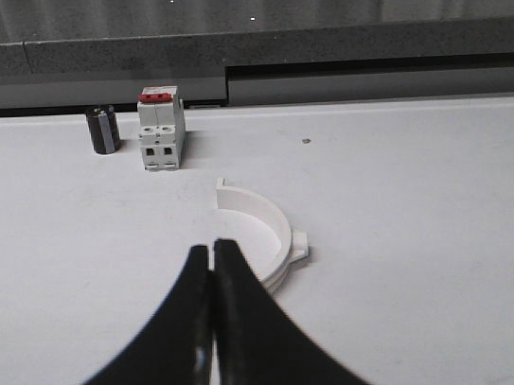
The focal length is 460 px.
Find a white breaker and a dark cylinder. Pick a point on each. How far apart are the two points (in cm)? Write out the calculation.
White breaker: pixel (160, 105), depth: about 44.6 cm
Dark cylinder: pixel (99, 115), depth: about 48.2 cm
Gap in the image plane: about 6.7 cm
Depth gap = 48.2 - 44.6 = 3.6 cm
Total distance = sqrt(gap in the image plane^2 + depth gap^2) = sqrt(6.7^2 + 3.6^2) = 7.6 cm
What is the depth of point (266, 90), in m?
0.570
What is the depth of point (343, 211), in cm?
39.2
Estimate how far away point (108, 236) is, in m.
0.388
